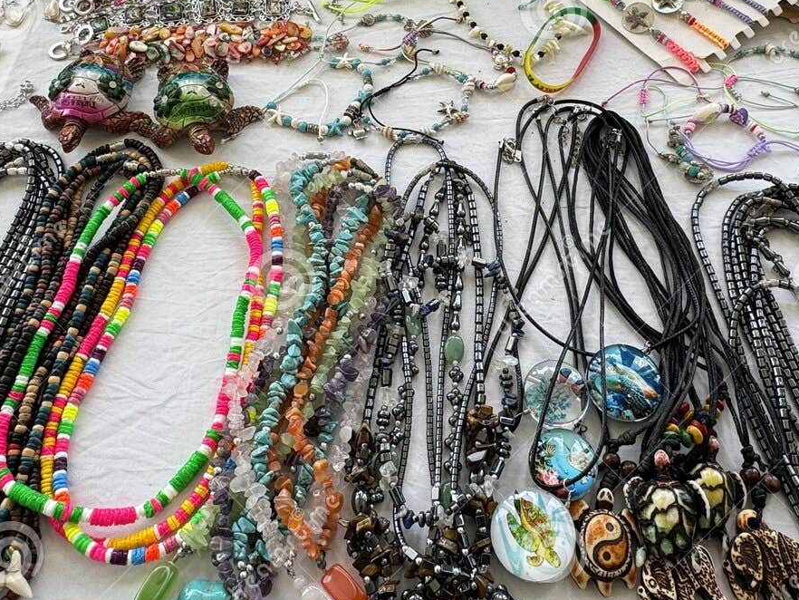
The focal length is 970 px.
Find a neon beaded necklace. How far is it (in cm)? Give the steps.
Location: (97, 349)
Opposite edges: (71, 543), (225, 166)
Apparent span = sqrt((225 - 71)^2 + (543 - 166)^2) = 407 px
Real span ≈ 16.6 cm
Distance from the camera = focal length * real span / apparent span = 970 * 16.6 / 407 = 39.6 cm
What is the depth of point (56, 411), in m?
0.386
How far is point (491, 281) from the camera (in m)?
0.434
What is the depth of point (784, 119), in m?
0.498
